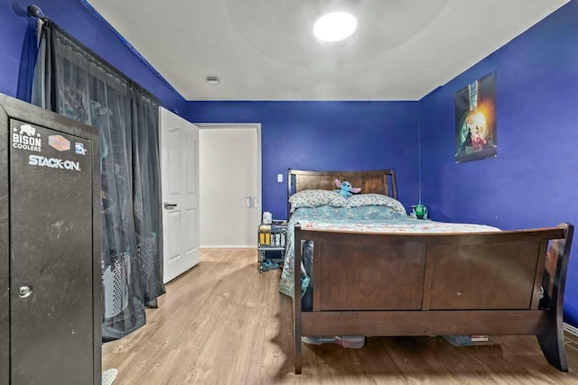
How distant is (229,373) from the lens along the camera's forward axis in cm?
143

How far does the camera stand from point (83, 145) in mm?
1051

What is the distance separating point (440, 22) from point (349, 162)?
6.62 ft

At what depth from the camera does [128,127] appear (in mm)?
2102

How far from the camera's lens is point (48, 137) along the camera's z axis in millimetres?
908

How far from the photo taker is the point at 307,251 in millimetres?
1639

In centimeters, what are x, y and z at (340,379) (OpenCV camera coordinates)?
(29, 104, 140)

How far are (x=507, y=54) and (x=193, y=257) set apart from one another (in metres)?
4.02

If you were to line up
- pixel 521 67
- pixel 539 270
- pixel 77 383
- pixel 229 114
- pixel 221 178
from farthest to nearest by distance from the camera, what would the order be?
pixel 221 178, pixel 229 114, pixel 521 67, pixel 539 270, pixel 77 383

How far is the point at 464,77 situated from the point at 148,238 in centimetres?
374

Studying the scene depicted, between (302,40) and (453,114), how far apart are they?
6.94ft

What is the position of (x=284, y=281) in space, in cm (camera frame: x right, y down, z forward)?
(-5, 87, 244)

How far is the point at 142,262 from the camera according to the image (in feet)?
7.30

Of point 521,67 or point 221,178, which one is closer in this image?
point 521,67

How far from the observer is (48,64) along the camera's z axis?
1423 mm

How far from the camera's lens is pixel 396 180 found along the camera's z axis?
12.3ft

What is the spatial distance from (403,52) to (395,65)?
262 mm

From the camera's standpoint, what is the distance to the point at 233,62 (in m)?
2.59

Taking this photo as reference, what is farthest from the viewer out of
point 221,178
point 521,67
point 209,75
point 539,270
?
point 221,178

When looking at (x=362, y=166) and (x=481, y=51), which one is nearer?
(x=481, y=51)

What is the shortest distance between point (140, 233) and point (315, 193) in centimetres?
203

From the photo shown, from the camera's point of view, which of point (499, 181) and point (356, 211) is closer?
point (499, 181)

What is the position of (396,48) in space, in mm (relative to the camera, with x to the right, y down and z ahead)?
(999, -1337, 2318)
